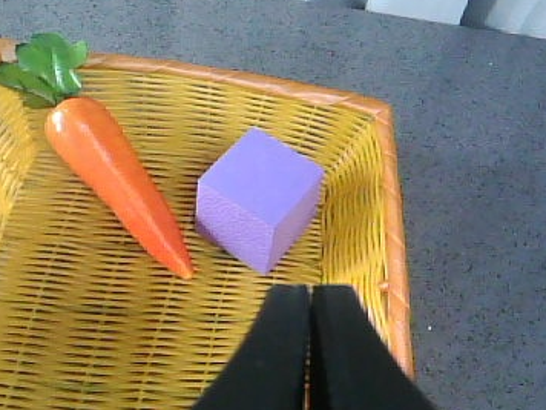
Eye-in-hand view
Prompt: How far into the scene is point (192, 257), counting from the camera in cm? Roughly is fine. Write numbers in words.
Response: fifty-one centimetres

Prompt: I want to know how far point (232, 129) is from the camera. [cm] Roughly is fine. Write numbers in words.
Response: fifty-five centimetres

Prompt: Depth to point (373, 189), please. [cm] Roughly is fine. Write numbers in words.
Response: fifty-two centimetres

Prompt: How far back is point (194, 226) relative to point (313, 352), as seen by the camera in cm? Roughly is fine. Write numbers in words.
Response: forty-two centimetres

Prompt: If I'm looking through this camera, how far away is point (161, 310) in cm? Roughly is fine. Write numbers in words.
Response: forty-nine centimetres

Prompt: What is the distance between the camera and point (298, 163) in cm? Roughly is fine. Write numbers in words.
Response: fifty centimetres

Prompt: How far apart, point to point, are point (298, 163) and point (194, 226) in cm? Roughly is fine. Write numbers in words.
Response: nine centimetres

